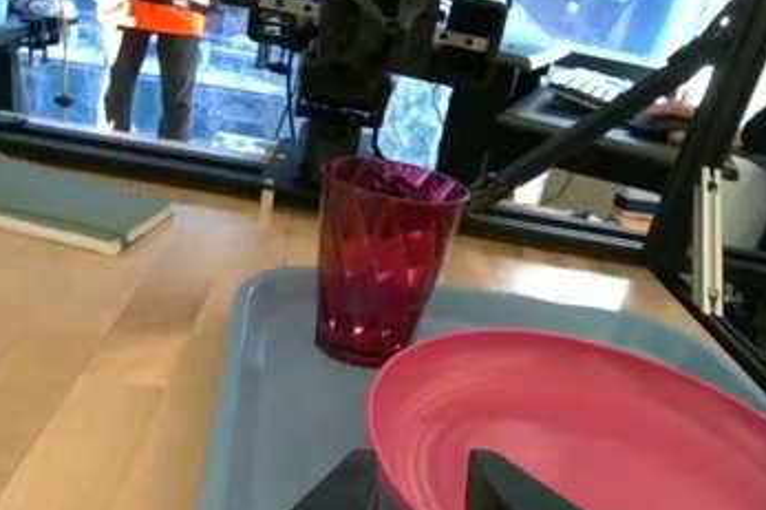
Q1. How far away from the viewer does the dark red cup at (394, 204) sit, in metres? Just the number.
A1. 0.401

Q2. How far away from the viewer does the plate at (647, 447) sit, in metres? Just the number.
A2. 0.436

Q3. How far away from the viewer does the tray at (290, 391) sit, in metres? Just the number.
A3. 0.431

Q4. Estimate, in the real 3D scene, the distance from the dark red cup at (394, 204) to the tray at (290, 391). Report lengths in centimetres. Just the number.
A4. 12.6

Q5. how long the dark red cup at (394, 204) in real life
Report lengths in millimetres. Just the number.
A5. 130

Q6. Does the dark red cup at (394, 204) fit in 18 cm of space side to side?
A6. yes

